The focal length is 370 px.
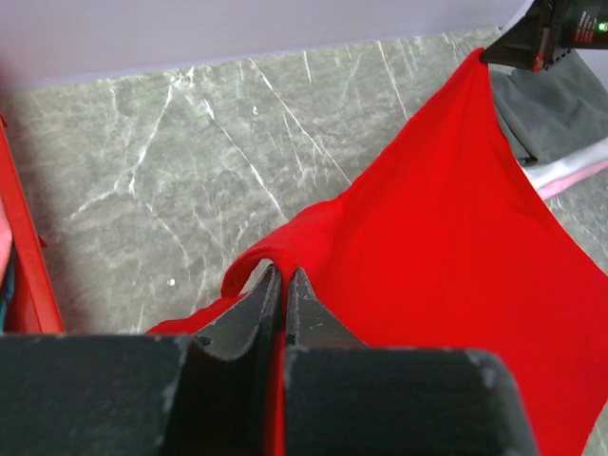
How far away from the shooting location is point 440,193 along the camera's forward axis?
50.3 cm

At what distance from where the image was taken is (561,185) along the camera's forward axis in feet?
1.947

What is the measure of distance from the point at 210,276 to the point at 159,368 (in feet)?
1.230

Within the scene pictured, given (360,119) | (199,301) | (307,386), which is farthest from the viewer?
(360,119)

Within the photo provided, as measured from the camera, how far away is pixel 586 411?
1.498 ft

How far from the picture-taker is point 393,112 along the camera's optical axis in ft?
1.887

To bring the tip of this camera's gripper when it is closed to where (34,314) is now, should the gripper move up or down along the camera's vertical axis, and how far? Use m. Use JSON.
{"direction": "down", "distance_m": 0.056}

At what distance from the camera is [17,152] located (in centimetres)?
38.8

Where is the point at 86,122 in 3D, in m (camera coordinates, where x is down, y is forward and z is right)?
(-0.125, 0.424, -0.249)

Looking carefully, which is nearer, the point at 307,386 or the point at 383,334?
the point at 307,386

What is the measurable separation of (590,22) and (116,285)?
0.579 metres

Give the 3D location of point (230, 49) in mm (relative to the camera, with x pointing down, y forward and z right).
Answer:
(-251, 514, -101)

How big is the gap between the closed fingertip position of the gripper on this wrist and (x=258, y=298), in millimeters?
43

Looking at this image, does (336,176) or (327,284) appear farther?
(336,176)

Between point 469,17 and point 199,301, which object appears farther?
point 469,17

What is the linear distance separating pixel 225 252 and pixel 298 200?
11.3 cm

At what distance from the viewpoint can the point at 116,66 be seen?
0.455 m

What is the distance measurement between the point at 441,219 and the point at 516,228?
0.133 metres

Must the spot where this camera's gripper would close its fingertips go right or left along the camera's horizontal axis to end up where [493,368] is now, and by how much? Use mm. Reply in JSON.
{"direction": "right", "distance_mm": 23}

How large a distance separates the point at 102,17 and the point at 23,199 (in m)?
0.224

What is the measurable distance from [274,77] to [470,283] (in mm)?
391

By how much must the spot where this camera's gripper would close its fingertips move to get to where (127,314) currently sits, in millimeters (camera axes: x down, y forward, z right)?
(64, 208, -163)

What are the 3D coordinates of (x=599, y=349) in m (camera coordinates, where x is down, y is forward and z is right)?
(0.161, 0.499, 0.403)

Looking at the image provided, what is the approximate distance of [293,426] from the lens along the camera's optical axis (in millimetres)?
29

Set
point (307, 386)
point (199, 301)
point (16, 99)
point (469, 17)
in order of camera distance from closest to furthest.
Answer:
point (307, 386), point (199, 301), point (16, 99), point (469, 17)

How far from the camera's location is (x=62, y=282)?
35.2cm

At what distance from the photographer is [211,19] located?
45.8cm
